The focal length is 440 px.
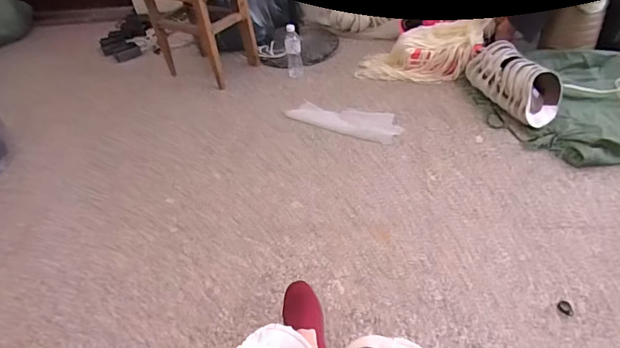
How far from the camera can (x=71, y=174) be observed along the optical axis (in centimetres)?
134.9

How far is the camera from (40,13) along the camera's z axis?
2.27 metres

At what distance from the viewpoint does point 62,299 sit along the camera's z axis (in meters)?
1.05

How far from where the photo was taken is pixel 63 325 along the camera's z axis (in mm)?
1004

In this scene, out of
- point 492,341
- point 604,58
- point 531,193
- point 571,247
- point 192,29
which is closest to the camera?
point 492,341

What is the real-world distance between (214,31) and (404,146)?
2.851 ft

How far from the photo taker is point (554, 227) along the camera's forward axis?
1104 mm

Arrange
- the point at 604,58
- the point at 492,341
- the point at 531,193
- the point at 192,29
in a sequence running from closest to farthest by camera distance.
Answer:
the point at 492,341
the point at 531,193
the point at 604,58
the point at 192,29

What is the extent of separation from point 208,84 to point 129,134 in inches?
16.44

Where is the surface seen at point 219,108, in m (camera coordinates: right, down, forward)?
(-0.343, -0.247, 1.669)

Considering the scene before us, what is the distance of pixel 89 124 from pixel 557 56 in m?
1.73

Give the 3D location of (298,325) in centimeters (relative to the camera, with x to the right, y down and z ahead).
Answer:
(-2.4, 30.6, 88.8)

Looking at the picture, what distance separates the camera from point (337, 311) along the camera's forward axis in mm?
989

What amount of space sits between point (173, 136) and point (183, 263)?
575 mm

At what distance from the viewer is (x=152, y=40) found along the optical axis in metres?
2.10

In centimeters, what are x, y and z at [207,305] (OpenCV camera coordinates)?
(-23.9, 30.5, 102.6)

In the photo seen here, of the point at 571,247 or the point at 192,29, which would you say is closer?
the point at 571,247

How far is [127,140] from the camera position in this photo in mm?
1510

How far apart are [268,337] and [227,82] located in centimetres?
143.1

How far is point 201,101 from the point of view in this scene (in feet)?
5.64

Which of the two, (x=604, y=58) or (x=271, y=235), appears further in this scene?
(x=604, y=58)

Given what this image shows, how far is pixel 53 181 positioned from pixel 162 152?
32.8 centimetres

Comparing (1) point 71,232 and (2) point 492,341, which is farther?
(1) point 71,232
